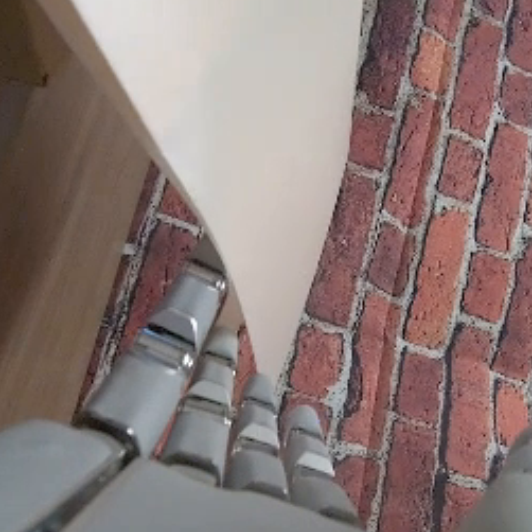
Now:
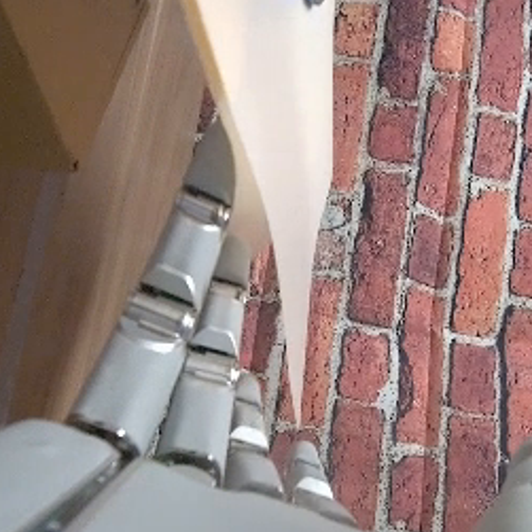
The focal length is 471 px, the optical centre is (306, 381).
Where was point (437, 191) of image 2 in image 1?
[403, 202]
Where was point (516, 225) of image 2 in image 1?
[473, 247]
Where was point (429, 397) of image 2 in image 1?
[376, 400]
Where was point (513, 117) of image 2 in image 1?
[480, 145]
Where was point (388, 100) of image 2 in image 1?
[366, 106]
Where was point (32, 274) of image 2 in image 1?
out of view
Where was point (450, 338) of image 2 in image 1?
[402, 345]
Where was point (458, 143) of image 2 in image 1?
[428, 159]
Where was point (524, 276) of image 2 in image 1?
[476, 296]
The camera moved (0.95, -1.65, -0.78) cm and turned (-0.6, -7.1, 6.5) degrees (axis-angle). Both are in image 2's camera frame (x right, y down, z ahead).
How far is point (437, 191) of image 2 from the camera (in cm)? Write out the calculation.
Same point in image 1: (403, 202)
Lens distortion: small, but non-square pixels can throw off triangulation
Depth: about 61.4 cm
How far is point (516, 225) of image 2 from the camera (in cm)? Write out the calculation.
Same point in image 1: (473, 247)
Lens distortion: small, but non-square pixels can throw off triangulation
Depth: about 61.2 cm
